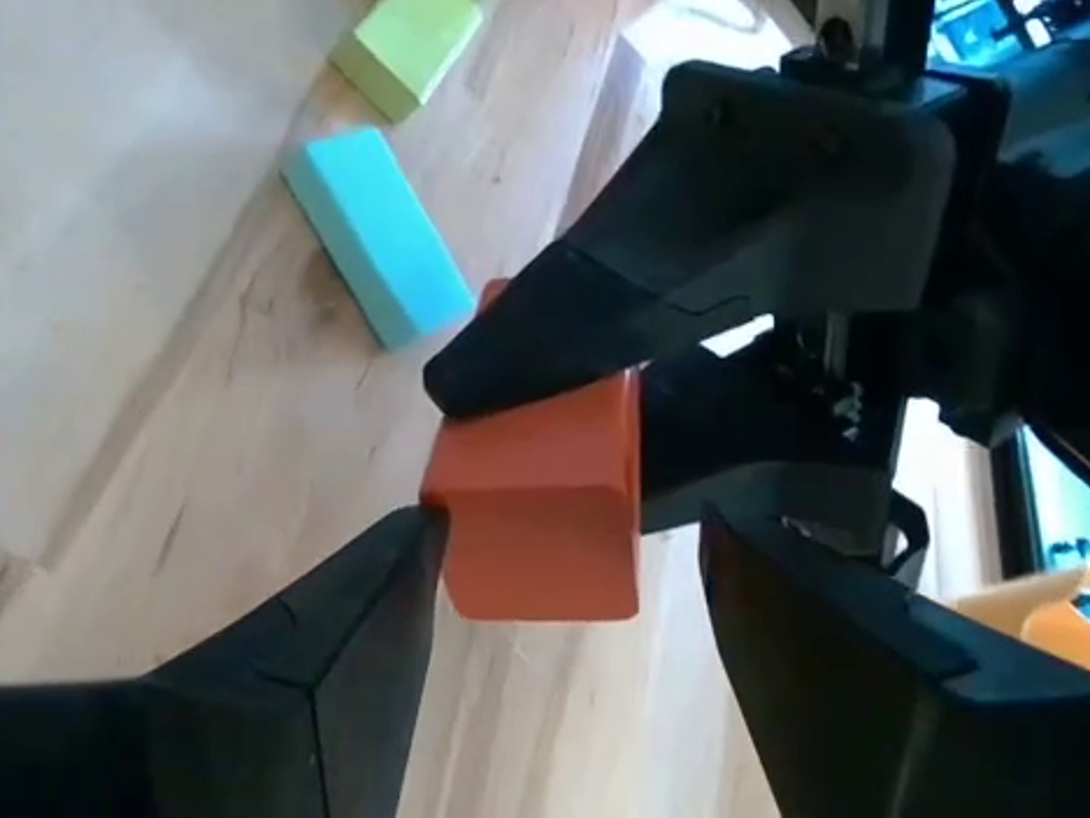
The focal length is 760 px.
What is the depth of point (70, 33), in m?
0.181
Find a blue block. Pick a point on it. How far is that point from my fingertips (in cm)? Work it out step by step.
Where the fingertips would meet: pixel (579, 531), depth: about 10.9 cm
Blue block: pixel (345, 180), depth: about 20.4 cm
Forward = object depth - fingertip depth = 20.4 - 10.9 = 9.5 cm
Right of the fingertips: about -5.4 cm
Down from the fingertips: about -7.9 cm
Distance = sqrt(forward^2 + right^2 + down^2) = sqrt(9.5^2 + (-5.4)^2 + (-7.9)^2) = 13.5 cm
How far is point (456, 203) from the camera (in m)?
0.253
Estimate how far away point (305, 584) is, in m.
0.079
